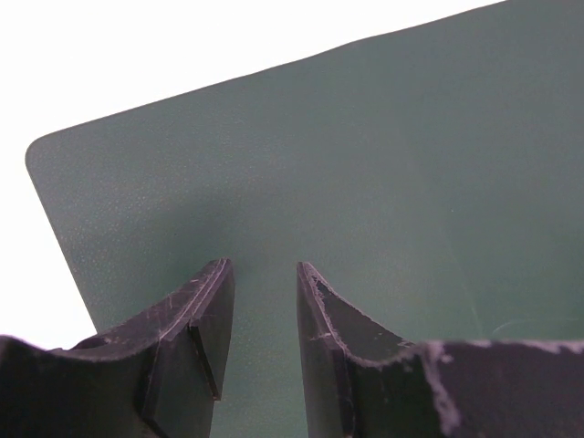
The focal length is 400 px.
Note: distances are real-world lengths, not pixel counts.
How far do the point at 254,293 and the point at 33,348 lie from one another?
0.676ft

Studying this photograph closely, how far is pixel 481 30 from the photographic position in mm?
305

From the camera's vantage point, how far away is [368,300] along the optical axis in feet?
0.86

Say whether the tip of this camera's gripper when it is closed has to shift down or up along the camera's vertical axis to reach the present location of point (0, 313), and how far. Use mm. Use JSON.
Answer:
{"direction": "down", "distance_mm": 30}

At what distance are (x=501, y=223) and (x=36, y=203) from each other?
309 millimetres

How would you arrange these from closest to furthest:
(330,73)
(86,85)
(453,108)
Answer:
1. (86,85)
2. (330,73)
3. (453,108)

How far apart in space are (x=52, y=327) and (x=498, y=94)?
33.9 cm

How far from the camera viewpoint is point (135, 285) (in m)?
0.22

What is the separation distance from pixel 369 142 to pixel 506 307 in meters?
0.16

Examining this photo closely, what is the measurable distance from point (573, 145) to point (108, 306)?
1.207 feet

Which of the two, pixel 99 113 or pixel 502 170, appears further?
pixel 502 170

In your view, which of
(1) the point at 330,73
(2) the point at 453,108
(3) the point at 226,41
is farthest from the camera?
(2) the point at 453,108

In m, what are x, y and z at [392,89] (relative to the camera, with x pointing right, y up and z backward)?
(0.069, 0.089, -0.277)

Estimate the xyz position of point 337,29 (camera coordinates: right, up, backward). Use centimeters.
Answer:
(3.0, 12.6, -26.5)

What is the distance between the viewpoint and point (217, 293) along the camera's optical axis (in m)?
0.12

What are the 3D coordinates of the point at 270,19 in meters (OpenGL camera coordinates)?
(-0.014, 0.126, -0.250)

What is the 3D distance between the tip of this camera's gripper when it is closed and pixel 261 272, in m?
0.09

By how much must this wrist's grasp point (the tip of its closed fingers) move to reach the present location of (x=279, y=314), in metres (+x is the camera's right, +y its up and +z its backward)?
(0.003, -0.040, -0.094)

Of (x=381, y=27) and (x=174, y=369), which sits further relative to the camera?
(x=381, y=27)

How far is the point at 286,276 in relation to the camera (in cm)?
24.5

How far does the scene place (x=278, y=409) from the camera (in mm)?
241

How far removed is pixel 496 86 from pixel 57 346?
34.4cm

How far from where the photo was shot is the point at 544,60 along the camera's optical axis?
0.33 meters

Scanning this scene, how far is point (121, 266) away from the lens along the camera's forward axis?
0.21m

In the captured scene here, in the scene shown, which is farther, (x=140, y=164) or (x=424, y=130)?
(x=424, y=130)

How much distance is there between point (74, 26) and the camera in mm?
213

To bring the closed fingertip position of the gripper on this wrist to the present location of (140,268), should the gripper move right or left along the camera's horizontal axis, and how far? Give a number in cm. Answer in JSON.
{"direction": "left", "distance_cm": 7.4}
